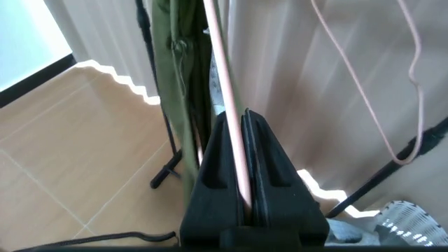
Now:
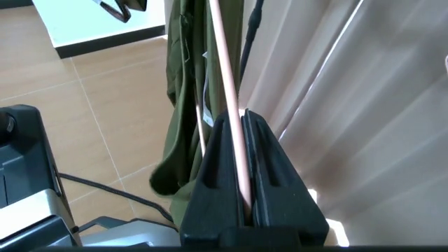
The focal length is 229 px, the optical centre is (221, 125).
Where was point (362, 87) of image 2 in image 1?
[267, 48]
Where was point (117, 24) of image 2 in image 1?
[16, 70]
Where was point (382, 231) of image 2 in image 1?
[335, 163]
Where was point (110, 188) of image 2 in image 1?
[78, 240]
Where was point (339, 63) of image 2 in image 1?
[240, 33]
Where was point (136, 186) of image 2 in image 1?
[105, 224]
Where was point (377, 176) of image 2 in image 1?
[312, 120]
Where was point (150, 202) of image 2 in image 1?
[124, 234]
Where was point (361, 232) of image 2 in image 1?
[322, 172]
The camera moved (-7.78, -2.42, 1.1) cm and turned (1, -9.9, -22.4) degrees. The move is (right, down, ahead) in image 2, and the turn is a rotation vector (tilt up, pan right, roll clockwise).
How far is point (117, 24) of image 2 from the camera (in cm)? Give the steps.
Same point in image 1: (16, 70)
Lens distortion: small
Corrected for the turn = (16, 70) rotated by (-1, 9.9, 22.4) degrees = (108, 22)
Shift in x = 108 - 117 = -9 px, too small to triangulate
Depth by eye: about 169.6 cm
